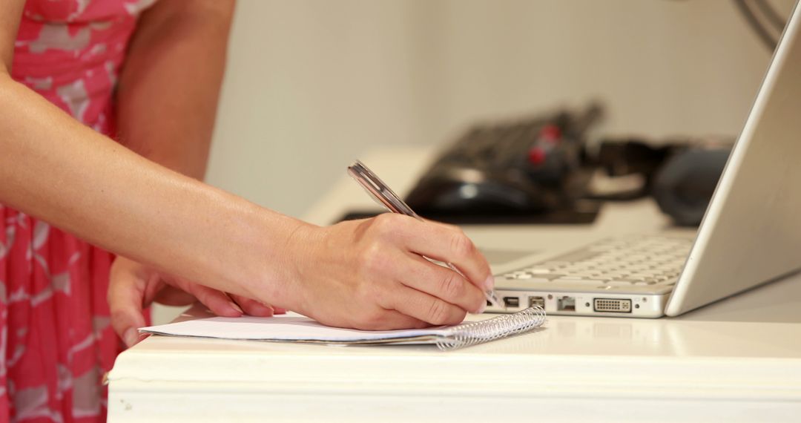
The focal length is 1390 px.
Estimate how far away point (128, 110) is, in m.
0.94
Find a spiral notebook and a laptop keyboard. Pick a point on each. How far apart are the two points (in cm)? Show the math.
Spiral notebook: at (351, 335), depth ≈ 64.4 cm
Laptop keyboard: at (613, 263), depth ≈ 81.5 cm
Offset across the image ≈ 15.0 cm
Depth offset = 81.5 - 64.4 = 17.1 cm
Distance = √(offset across the image² + depth offset²) = √(15.0² + 17.1²) = 22.7 cm
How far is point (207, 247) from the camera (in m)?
0.67
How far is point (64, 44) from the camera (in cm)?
87.0
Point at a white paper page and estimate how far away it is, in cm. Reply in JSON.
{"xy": [281, 330], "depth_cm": 66.5}
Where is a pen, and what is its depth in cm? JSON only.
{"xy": [397, 207], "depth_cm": 67.9}
